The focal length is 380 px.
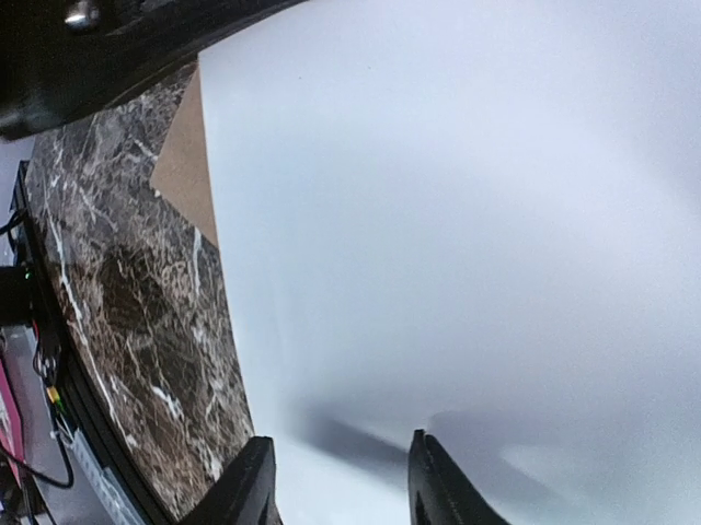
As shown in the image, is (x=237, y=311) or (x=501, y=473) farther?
(x=237, y=311)

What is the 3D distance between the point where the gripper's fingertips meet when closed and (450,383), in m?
0.039

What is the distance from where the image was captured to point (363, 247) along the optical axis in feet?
0.393

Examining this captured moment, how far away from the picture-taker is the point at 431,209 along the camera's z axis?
10.8 centimetres

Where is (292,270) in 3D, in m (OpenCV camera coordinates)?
(-0.017, 0.003, 0.134)

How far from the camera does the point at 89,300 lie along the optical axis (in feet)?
0.766

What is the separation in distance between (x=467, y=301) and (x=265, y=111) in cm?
10.3

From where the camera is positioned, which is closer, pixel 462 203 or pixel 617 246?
pixel 617 246

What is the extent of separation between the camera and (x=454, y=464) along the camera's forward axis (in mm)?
73

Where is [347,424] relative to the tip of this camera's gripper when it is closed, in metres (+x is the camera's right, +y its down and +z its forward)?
(0.002, 0.006, 0.032)

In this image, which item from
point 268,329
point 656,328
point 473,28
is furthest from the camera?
point 268,329

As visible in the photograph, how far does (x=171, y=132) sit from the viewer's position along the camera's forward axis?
0.548 ft

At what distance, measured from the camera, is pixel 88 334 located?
0.779 ft

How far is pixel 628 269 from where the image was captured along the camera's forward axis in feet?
0.262

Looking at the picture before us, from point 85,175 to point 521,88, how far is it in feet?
0.943

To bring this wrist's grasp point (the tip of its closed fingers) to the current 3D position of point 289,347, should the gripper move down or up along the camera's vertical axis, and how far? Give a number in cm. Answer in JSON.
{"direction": "up", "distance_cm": 2.1}

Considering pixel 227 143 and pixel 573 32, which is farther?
pixel 227 143

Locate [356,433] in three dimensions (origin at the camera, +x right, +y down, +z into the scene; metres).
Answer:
(0.006, 0.060, 0.124)

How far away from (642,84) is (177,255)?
0.652 feet

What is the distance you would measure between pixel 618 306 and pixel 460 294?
0.152 feet

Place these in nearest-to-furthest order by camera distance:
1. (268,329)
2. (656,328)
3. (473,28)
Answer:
(656,328) → (473,28) → (268,329)

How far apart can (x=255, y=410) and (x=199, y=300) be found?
0.187 ft

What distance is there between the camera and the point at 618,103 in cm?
7.8

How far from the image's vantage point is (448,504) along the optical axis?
0.061 meters

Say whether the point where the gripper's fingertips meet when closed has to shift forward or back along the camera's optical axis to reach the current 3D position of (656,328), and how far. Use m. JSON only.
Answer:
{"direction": "back", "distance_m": 0.018}

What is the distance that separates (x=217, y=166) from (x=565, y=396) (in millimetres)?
154

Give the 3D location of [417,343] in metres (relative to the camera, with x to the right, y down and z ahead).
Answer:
(0.024, 0.025, 0.112)
